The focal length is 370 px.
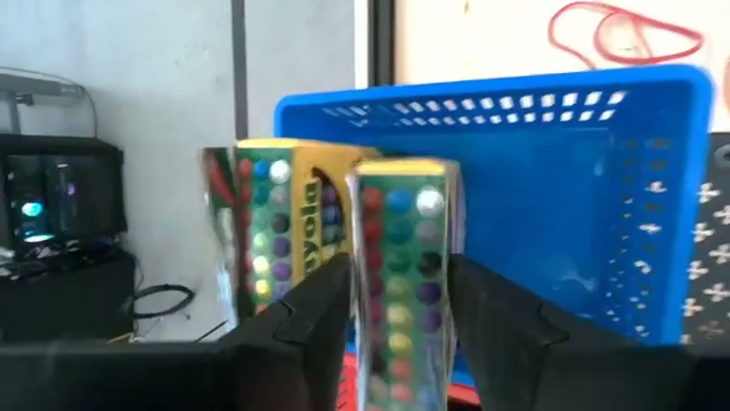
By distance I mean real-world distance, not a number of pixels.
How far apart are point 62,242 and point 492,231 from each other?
7.564 feet

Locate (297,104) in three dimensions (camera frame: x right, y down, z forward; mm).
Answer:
(-30, -45, 158)

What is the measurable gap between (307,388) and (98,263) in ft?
7.526

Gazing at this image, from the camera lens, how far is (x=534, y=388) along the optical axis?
0.201ft

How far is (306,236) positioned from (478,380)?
0.209 feet

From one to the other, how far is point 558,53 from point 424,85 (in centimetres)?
20.6

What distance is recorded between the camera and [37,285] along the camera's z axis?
5.379 feet

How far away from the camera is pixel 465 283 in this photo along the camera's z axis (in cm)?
8.9

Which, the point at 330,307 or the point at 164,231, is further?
the point at 164,231

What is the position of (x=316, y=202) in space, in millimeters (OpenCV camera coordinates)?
(-17, -2, 121)

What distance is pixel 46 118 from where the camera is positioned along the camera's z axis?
2220 mm

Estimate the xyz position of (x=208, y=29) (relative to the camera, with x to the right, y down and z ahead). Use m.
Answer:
(-0.692, -0.778, 1.586)

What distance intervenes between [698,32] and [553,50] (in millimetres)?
85

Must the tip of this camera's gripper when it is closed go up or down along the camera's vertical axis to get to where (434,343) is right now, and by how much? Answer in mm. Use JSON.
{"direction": "down", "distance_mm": 18}

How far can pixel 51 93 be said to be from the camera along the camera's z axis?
83.65 inches

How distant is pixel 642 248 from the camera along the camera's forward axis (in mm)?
126

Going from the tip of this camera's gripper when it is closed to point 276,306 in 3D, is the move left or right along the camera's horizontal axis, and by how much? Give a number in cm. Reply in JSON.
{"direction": "left", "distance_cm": 2.8}

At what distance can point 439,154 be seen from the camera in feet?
0.624

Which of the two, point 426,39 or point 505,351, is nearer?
point 505,351

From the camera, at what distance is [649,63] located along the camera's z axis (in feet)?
0.849

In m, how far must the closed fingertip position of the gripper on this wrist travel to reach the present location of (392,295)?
0.008

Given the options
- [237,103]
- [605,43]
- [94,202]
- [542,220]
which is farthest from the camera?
[94,202]

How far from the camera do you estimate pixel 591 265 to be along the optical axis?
165mm

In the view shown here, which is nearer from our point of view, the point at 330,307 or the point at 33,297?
the point at 330,307

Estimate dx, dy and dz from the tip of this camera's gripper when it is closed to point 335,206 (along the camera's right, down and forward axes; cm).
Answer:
(-2.1, -2.0, 1.9)

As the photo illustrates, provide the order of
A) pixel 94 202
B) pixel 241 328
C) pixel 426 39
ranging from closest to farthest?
pixel 241 328 → pixel 426 39 → pixel 94 202
